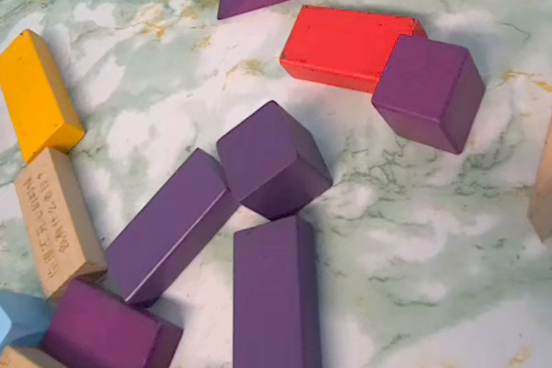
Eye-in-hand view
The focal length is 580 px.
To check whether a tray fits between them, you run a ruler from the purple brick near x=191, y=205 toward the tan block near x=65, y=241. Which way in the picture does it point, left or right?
Left.
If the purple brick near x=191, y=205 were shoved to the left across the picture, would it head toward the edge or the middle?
The edge.
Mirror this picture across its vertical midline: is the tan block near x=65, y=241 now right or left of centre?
Right.
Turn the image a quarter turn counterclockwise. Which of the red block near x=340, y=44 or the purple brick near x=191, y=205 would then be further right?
The purple brick.
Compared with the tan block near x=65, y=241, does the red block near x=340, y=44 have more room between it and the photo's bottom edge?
Yes.
